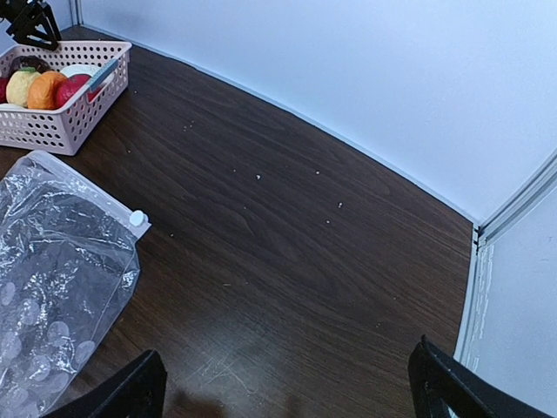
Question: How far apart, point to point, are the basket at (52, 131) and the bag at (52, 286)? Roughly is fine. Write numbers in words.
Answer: Twenty centimetres.

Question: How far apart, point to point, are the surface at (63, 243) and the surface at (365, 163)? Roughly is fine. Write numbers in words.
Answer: Forty-two centimetres.

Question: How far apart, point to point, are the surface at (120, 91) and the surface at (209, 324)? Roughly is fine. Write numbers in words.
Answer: Forty centimetres.

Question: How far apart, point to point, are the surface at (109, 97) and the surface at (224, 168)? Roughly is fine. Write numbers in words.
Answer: Twenty-three centimetres.

